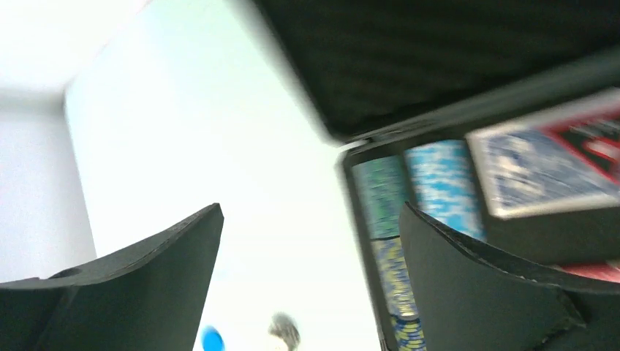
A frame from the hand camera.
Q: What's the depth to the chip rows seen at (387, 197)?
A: about 272 mm
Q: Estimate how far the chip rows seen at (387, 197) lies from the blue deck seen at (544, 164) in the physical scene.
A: about 114 mm
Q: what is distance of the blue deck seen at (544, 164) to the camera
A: about 216 mm
